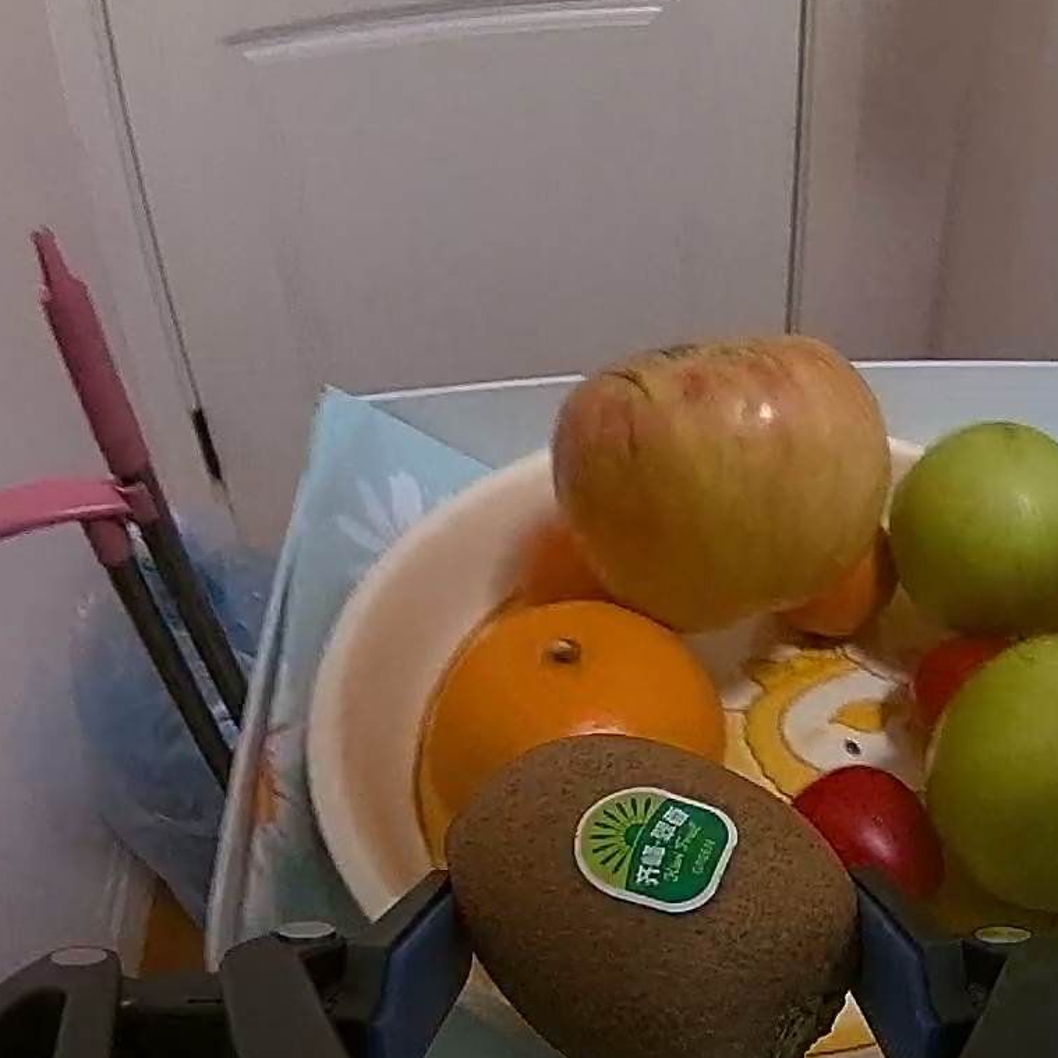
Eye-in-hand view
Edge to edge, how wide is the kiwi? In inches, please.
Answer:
Roughly 2.1 inches.
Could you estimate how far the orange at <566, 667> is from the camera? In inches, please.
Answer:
7.8 inches.
